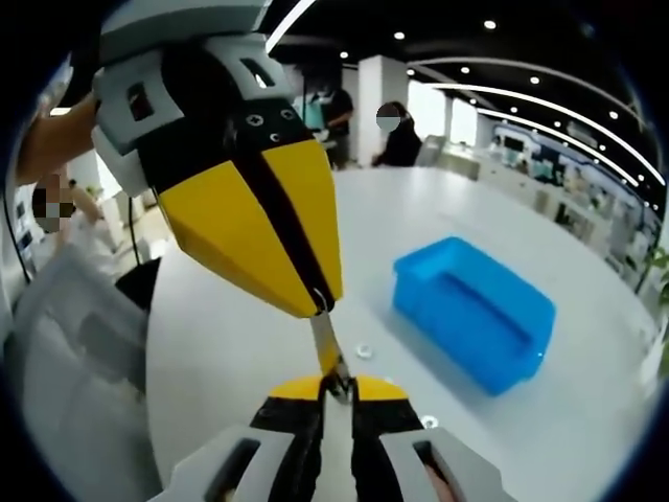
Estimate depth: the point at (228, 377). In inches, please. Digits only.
6.7

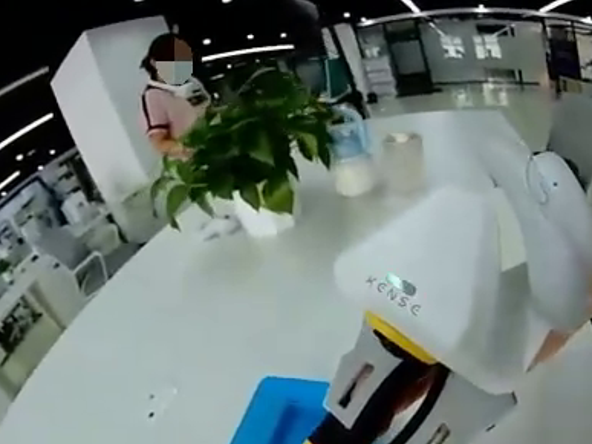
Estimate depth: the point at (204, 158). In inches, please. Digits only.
22.7

